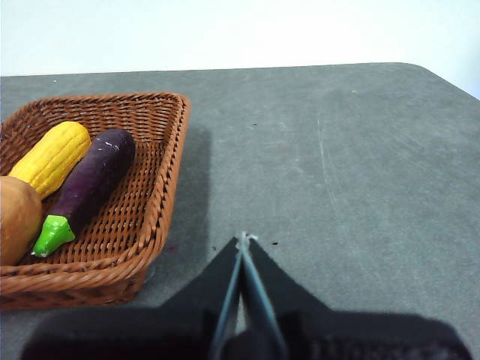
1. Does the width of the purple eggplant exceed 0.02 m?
yes
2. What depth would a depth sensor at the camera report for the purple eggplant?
0.297 m
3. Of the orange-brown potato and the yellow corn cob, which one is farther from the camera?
the yellow corn cob
